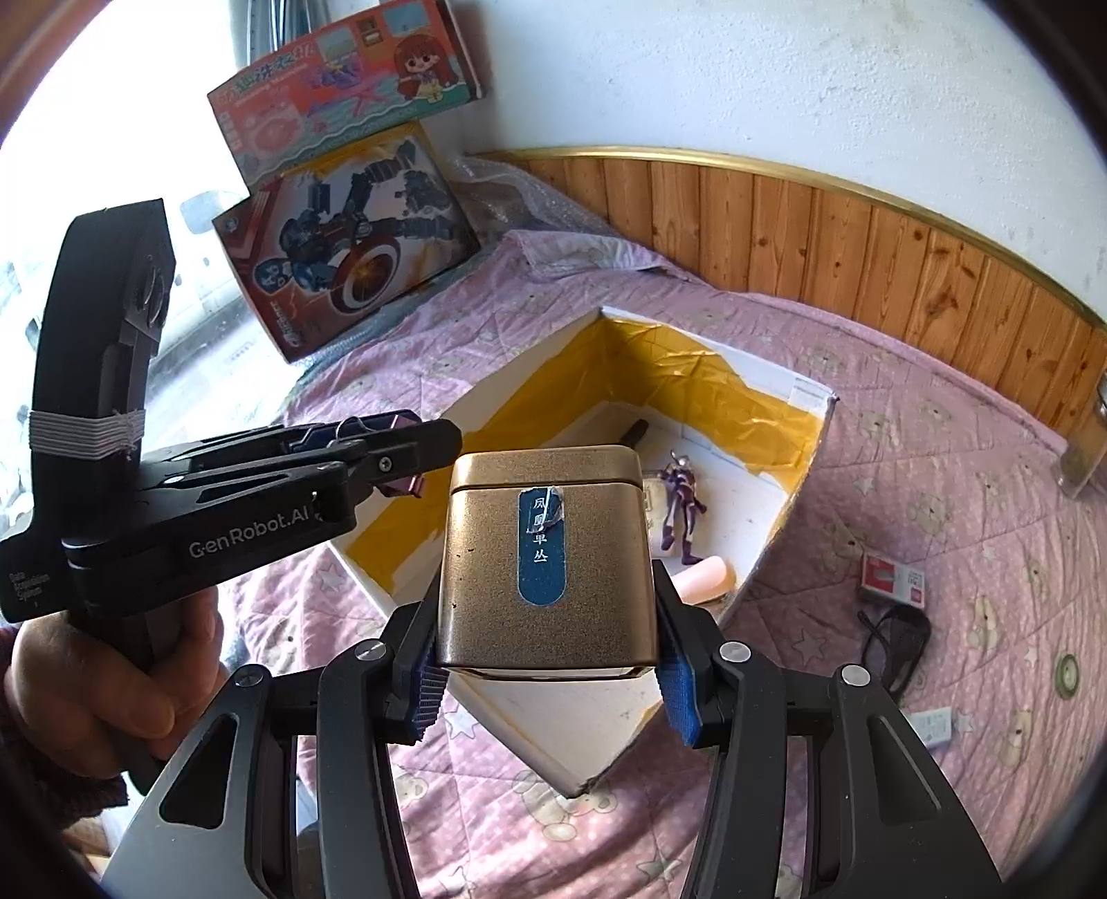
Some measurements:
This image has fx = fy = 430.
Prompt: If only the right half of the picture were kept, would the red-and-white packet at 892,581 be cropped out?
Response: No.

Prompt: A vertical line starts at the photo's centre and slides sideways. To cross the red-and-white packet at 892,581 before reaching a side edge, which way should it slide, right or left?
Response: Right.

